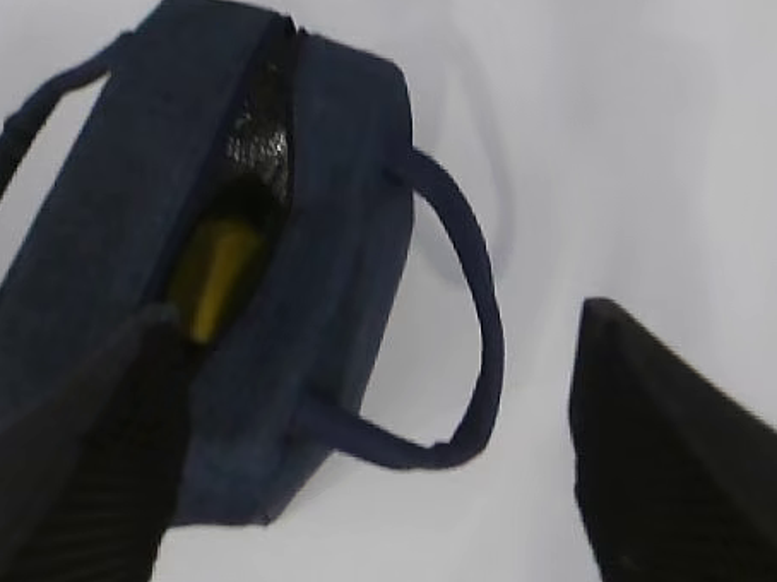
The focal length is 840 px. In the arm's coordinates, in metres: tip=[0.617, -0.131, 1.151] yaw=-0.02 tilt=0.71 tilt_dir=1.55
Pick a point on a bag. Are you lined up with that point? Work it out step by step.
Bag: at (331, 197)
Spot straight below the gripper: (362, 413)
Gap right in the image ~ -0.013 m
Gap up in the image ~ 0.076 m
Image right, in the arm's axes = (cos(yaw), sin(yaw)) = (cos(-0.02), sin(-0.02)) = (1.000, -0.020)
Image up, in the arm's axes = (-sin(yaw), cos(yaw)) = (0.020, 1.000)
Move = gap right * image right + gap up * image up = -0.013 * (1.000, -0.020) + 0.076 * (0.020, 1.000) = (-0.011, 0.076) m
Goal = tip + move = (0.617, -0.131) + (-0.011, 0.076) = (0.606, -0.055) m
Length of the move = sqrt((-0.011)**2 + 0.076**2) = 0.077 m
Lined up (within 0.02 m)? 0.077 >= 0.02, so no
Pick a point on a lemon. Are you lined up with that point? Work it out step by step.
Lemon: at (213, 267)
Spot straight below the gripper: (362, 413)
Gap right in the image ~ -0.074 m
Gap up in the image ~ 0.069 m
Image right, in the arm's axes = (cos(yaw), sin(yaw)) = (cos(-0.02), sin(-0.02)) = (1.000, -0.020)
Image up, in the arm's axes = (-sin(yaw), cos(yaw)) = (0.020, 1.000)
Move = gap right * image right + gap up * image up = -0.074 * (1.000, -0.020) + 0.069 * (0.020, 1.000) = (-0.073, 0.070) m
Goal = tip + move = (0.617, -0.131) + (-0.073, 0.070) = (0.544, -0.061) m
Length of the move = sqrt((-0.073)**2 + 0.070**2) = 0.101 m
Lined up (within 0.02 m)? 0.101 >= 0.02, so no
